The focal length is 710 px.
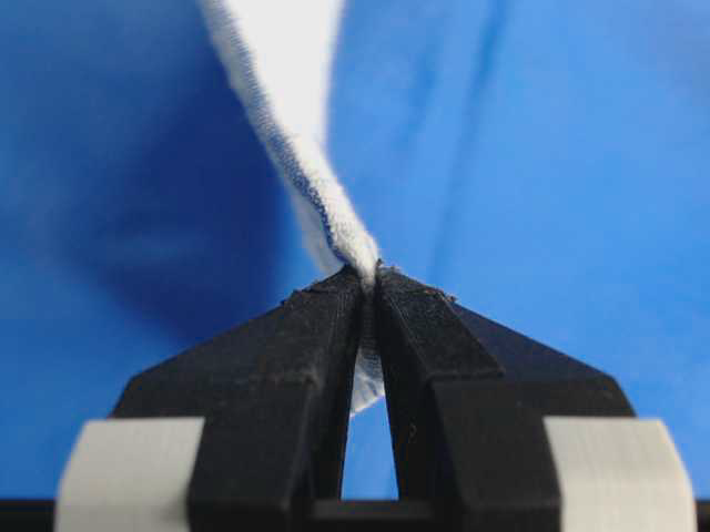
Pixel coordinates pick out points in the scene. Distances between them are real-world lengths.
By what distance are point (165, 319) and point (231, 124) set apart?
9.2 cm

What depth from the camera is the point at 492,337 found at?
0.099m

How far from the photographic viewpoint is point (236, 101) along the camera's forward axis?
1.046 feet

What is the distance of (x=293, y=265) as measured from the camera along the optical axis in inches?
12.41

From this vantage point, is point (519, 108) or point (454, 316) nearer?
point (454, 316)

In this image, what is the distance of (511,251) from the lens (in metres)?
0.355

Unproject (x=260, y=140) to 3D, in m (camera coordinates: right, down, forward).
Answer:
(-0.036, -0.054, 0.319)

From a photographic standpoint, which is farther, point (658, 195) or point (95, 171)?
point (658, 195)

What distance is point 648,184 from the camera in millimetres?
390

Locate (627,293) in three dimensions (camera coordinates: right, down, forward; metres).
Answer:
(0.152, 0.018, 0.374)

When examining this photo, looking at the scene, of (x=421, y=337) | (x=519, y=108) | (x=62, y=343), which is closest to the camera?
(x=421, y=337)

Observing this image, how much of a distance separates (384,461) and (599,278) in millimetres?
151

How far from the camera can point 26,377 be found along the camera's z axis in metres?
0.272

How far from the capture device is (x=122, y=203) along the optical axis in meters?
0.296

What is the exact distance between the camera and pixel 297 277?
31.5cm

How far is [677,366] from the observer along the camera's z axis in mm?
378

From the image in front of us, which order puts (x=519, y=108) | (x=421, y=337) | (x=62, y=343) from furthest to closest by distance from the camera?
(x=519, y=108), (x=62, y=343), (x=421, y=337)

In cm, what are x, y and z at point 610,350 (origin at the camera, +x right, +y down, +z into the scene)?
(14.1, 4.8, 36.8)

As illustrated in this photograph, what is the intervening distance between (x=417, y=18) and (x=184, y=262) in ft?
0.568

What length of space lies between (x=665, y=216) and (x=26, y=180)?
1.064 feet

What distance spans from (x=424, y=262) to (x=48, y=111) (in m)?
0.179

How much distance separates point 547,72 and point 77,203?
251mm

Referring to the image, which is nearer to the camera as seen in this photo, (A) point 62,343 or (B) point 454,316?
(B) point 454,316
